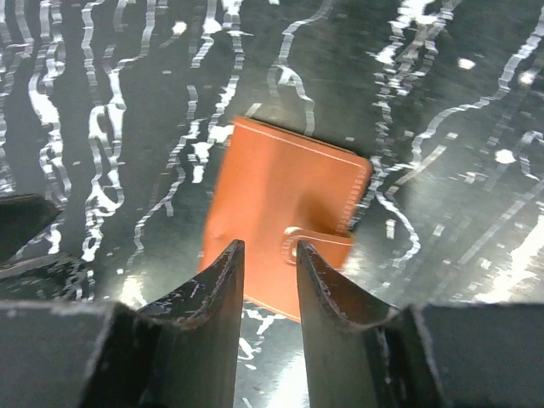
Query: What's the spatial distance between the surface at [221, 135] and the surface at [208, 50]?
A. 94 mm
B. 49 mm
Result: B.
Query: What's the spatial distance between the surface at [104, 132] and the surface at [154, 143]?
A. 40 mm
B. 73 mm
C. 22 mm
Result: A.
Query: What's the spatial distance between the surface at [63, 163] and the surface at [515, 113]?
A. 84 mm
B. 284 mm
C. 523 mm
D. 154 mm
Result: B.
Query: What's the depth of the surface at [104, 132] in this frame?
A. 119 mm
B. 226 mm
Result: B.
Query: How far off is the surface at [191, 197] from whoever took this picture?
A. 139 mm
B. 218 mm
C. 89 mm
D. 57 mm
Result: B.
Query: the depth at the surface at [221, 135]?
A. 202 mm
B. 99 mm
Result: A.
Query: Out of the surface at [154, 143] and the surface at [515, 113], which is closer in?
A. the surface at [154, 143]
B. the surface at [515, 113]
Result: B.
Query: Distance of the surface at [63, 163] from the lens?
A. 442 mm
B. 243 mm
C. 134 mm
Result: B.
